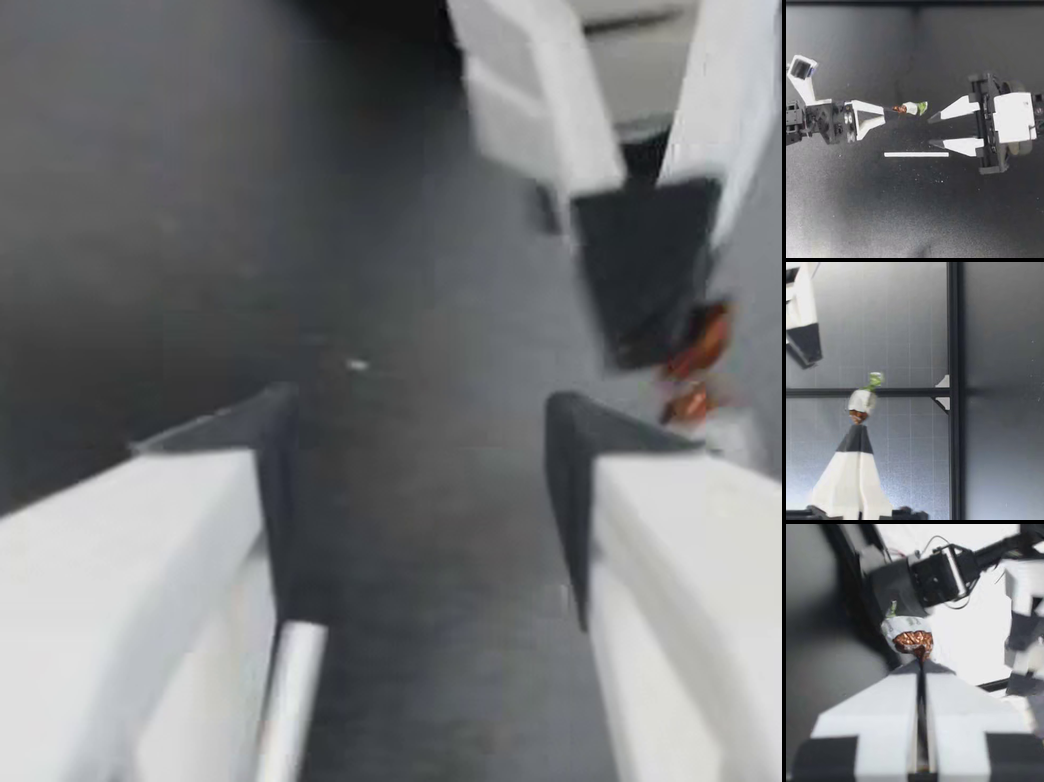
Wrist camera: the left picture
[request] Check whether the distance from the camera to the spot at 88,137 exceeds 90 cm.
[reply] no
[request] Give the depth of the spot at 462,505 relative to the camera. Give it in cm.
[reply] 51.4 cm from the camera.
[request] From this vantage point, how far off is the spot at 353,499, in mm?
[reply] I'd say 503 mm.
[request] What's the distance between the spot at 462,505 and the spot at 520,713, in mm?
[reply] They're about 85 mm apart.
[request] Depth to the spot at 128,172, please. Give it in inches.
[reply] 22.5 in from the camera.
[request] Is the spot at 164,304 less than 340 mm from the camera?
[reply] no
